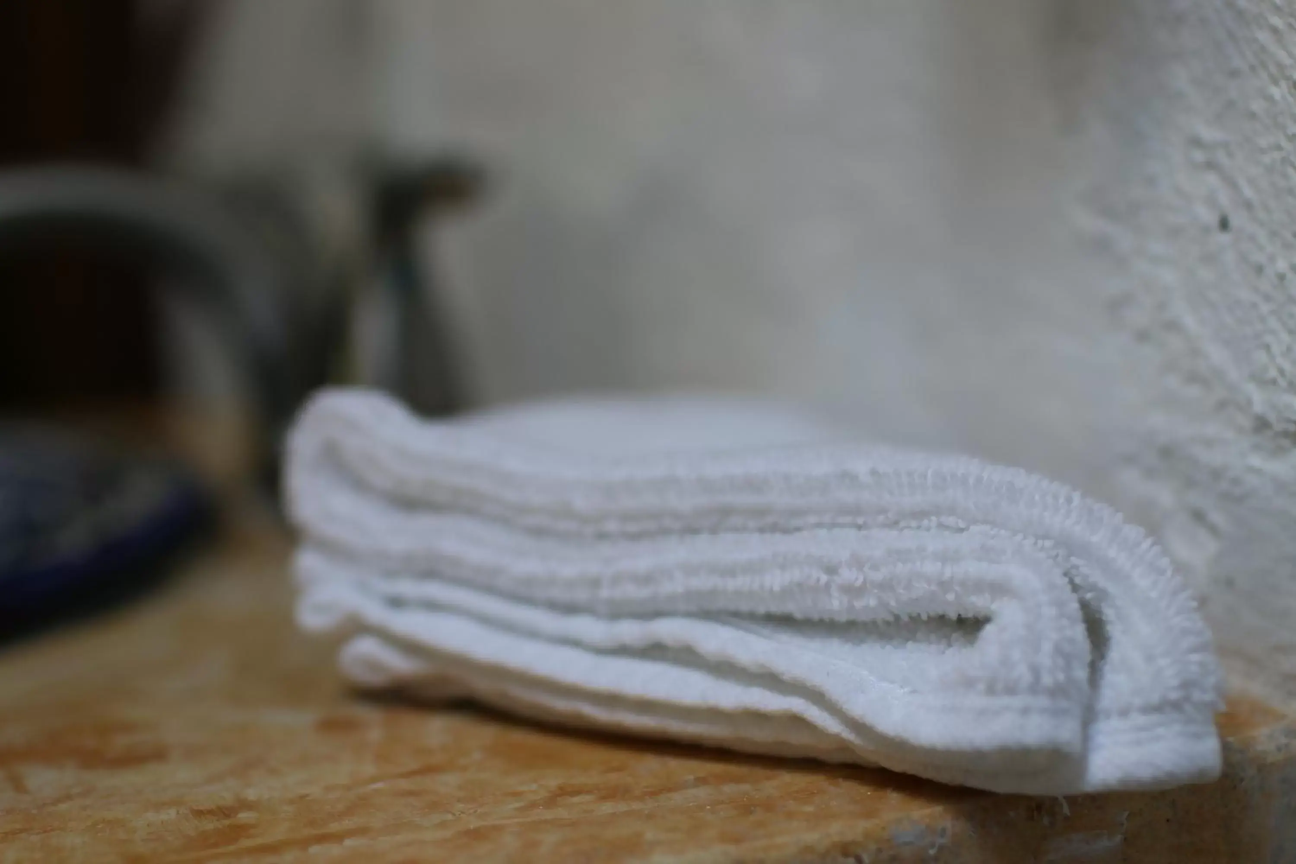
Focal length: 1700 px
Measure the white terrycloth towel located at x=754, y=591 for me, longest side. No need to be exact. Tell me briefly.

At full length, the white terrycloth towel located at x=754, y=591 measures close to 17 cm.

